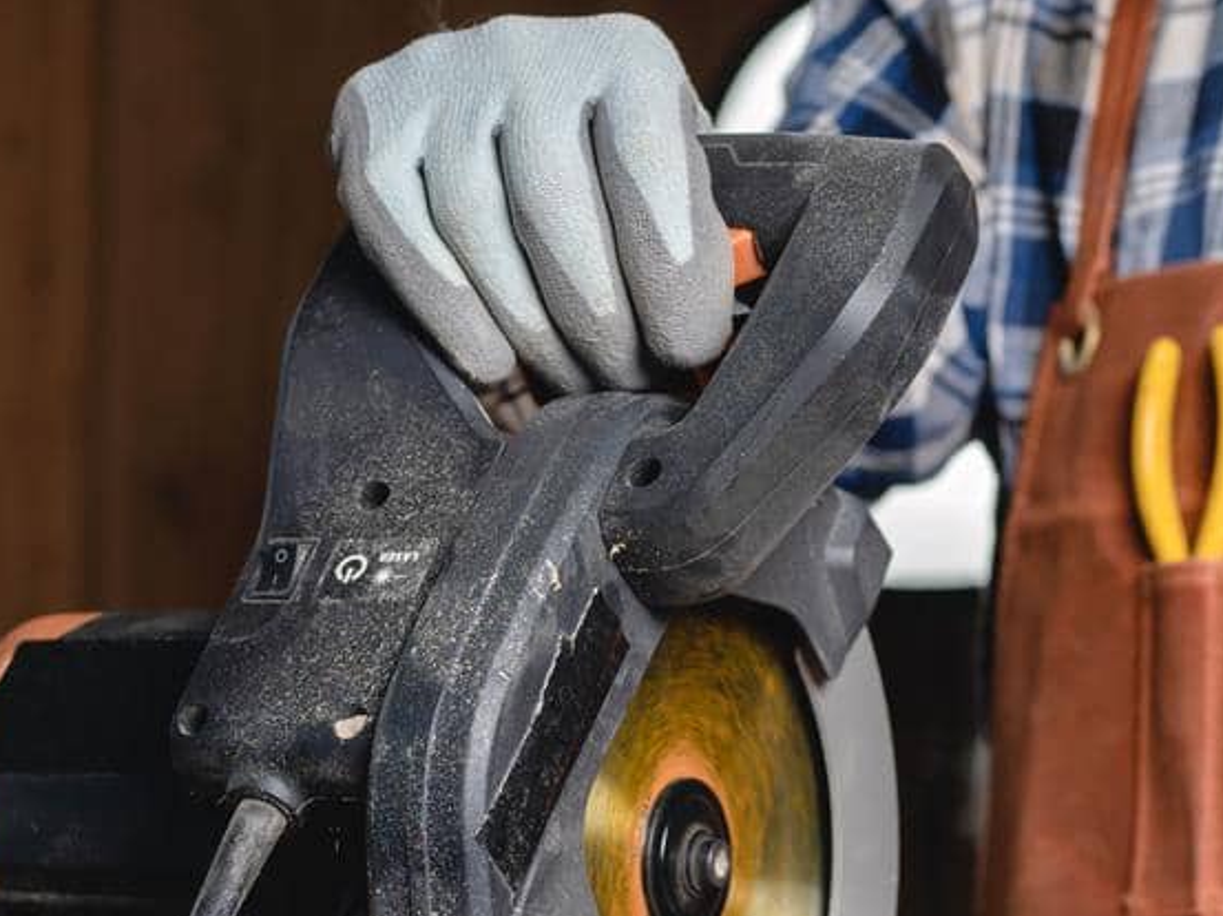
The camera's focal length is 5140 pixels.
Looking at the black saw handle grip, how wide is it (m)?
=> 0.04 meters.
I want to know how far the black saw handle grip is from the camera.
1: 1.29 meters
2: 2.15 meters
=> 1: 1.29 meters
